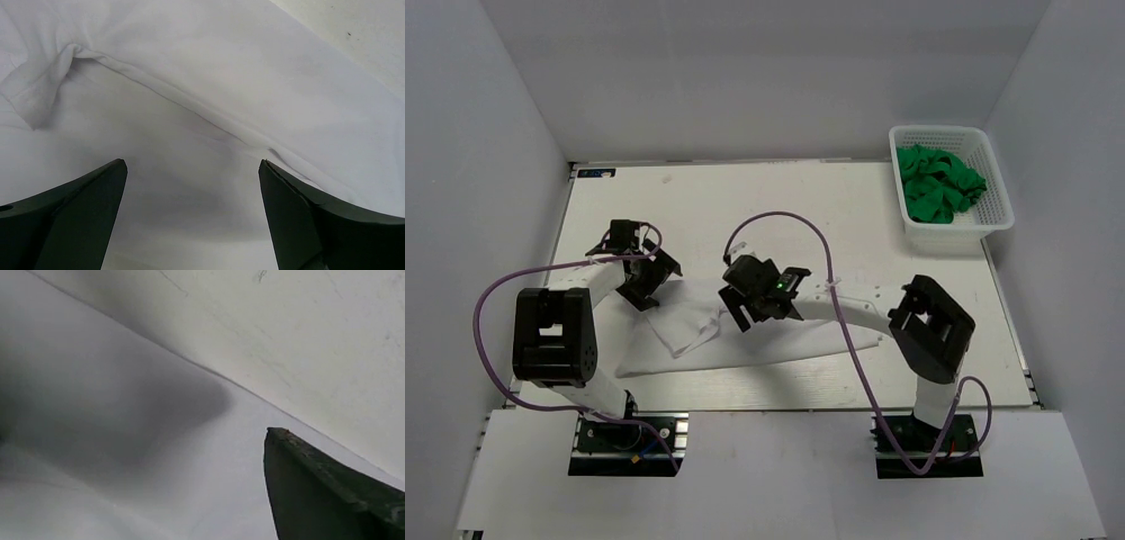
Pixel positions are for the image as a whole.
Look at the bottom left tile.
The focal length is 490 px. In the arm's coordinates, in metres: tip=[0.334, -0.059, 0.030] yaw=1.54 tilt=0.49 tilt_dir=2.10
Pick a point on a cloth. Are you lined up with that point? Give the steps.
Cloth: pixel (67, 489)
Spot straight below the gripper: (107, 405)
Gap right in the picture ≈ -0.017 m
Gap up in the picture ≈ -0.034 m
Picture right, in the arm's axes = (cos(yaw), sin(yaw)) = (cos(1.54), sin(1.54)) = (0.031, 1.000)
Picture up, in the arm's axes = (-sin(yaw), cos(yaw)) = (-1.000, 0.031)
Move = gap right × picture right + gap up × picture up = -0.017 × (0.031, 1.000) + (-0.034) × (-1.000, 0.031) = (0.033, -0.018) m
Target = tip + move = (0.334, -0.059) + (0.033, -0.018) = (0.367, -0.077) m
Length of the move = √(0.033² + (-0.018)²) = 0.038 m
Lined up (within 0.02 m)? 0.038 ≥ 0.02, so no
